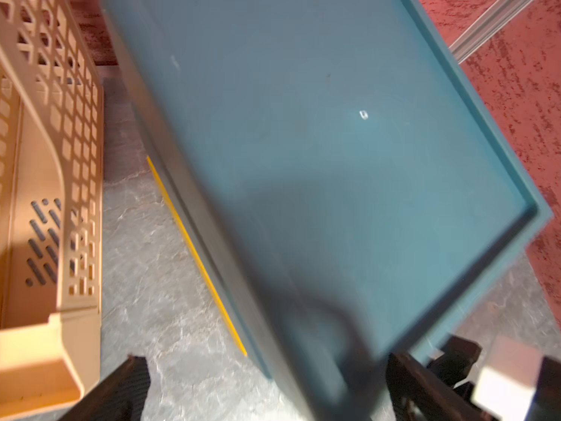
Tell me whether the hand should shift up or down, as the wrist camera sees it, to point at the tan slotted file organizer at x=7, y=96.
up
What forward distance along the gripper's axis separates the fingertips from the tan slotted file organizer at x=7, y=96 in cm? No need to be exact. Digits only.
23
The tan slotted file organizer at x=7, y=96 is to the right of the end effector, true? True or false?
false
